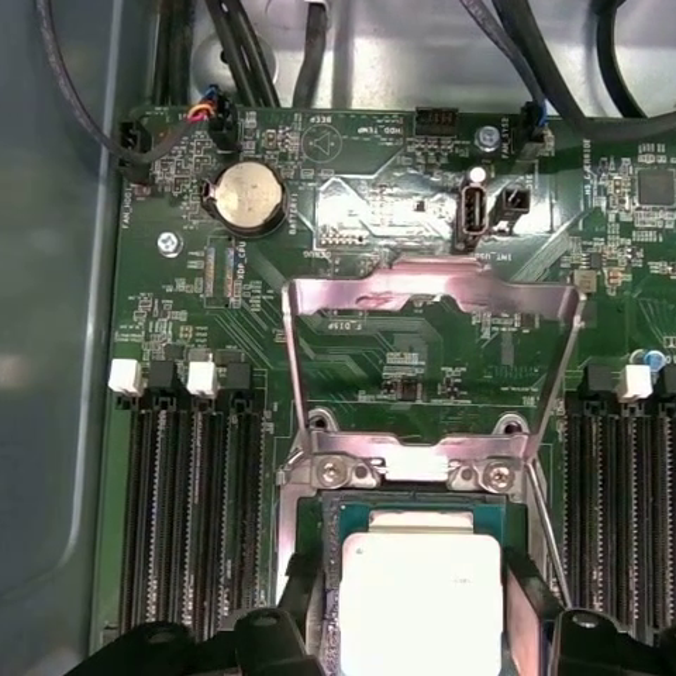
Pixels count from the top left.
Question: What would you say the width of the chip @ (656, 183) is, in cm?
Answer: The chip @ (656, 183): about 1.1 centimetres.

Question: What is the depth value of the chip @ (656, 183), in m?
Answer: It's about 0.169 metres away.

